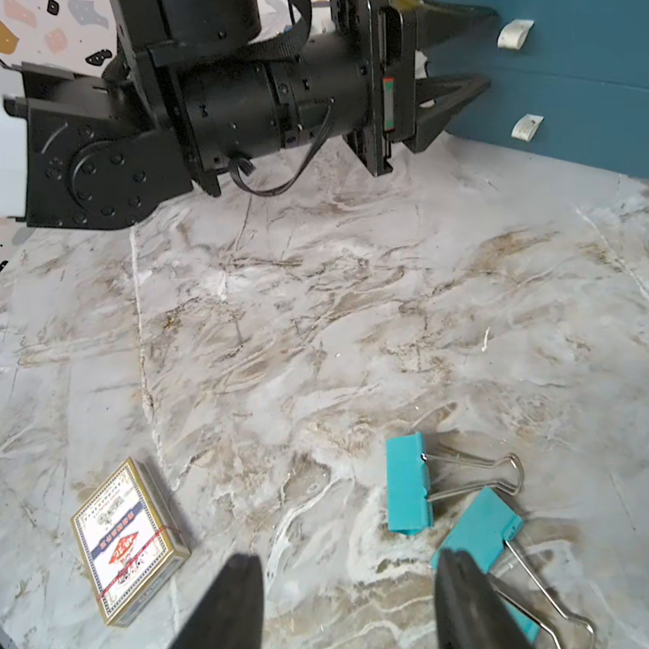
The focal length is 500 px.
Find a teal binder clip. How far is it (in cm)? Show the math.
Position in the image: (408, 475)
Edge pixels: (387, 484), (522, 484)
Apparent span = 522 - 387 = 135 px
Real span: about 7.8 cm
Distance = focal length * real span / apparent span = 500 * 7.8 / 135 = 28.9 cm
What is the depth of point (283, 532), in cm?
32.6
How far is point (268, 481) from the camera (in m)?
0.348
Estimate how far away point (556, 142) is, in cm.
38.2
